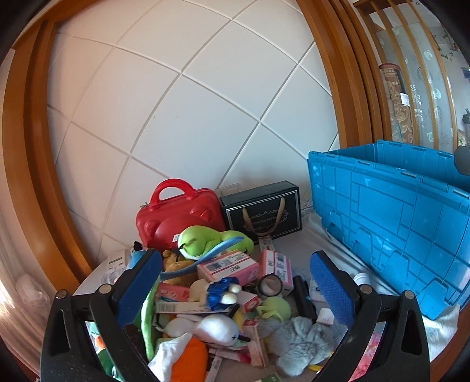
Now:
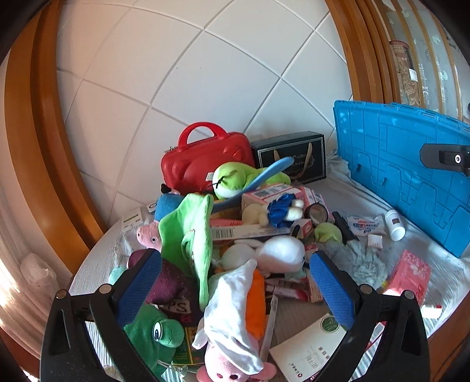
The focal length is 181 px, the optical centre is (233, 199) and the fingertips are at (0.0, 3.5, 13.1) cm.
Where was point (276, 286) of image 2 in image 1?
[219, 349]
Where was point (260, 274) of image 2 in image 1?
[200, 341]
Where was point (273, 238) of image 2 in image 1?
[210, 316]
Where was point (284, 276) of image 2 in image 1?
[222, 345]
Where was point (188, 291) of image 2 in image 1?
[139, 348]
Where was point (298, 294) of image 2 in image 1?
[240, 358]
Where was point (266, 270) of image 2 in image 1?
[205, 339]
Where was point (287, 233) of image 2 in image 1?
[224, 312]
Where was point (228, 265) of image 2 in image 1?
[170, 334]
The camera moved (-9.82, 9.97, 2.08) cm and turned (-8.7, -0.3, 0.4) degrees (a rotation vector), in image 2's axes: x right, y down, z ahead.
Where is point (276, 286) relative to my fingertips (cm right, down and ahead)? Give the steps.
Match in image 1: (219, 349)
Lens distortion: too large to triangulate
Estimated depth ≈ 27.9 cm
Right of the camera ≈ 7.3 cm
Down from the camera ≈ 14.9 cm
Offset = (right, down, depth) − fingertips = (7.3, 14.9, 27.9) − (0.0, 3.5, 13.1) = (7.3, 11.4, 14.8) cm
Between the fingers? no
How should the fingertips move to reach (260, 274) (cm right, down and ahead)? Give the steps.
Match in image 1: (200, 341)
Lens distortion: too large to triangulate
Estimated depth ≈ 25.6 cm
Right of the camera ≈ 4.1 cm
Down from the camera ≈ 11.5 cm
Offset = (right, down, depth) − fingertips = (4.1, 11.5, 25.6) − (0.0, 3.5, 13.1) = (4.1, 8.0, 12.5) cm
Between the fingers? no
